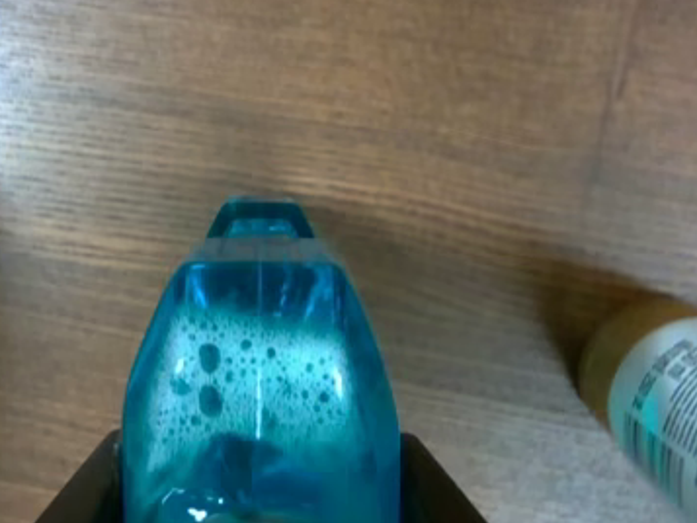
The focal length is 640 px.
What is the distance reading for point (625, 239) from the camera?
204 millimetres

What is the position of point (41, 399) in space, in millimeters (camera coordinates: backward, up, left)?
(-209, -47, 105)

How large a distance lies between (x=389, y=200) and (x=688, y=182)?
89 mm

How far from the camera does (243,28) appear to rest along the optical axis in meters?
0.190

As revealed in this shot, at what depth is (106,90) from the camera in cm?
19.2

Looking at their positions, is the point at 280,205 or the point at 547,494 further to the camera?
the point at 547,494

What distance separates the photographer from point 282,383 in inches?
2.94

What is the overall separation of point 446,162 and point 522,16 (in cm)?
4.9

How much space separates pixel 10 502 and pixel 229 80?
166 millimetres

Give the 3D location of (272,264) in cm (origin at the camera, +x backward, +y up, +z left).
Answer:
(-7.8, 0.0, 1.0)

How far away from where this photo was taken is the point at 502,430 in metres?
0.214

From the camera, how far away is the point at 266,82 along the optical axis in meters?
0.193

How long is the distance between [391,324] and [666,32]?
0.120 meters

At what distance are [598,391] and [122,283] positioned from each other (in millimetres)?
150

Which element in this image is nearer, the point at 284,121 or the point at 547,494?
the point at 284,121

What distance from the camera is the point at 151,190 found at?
198 millimetres

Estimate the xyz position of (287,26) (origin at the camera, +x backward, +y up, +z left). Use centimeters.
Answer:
(-19.1, 7.2, 1.9)

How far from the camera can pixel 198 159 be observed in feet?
0.645

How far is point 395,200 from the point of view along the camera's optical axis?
20.0cm
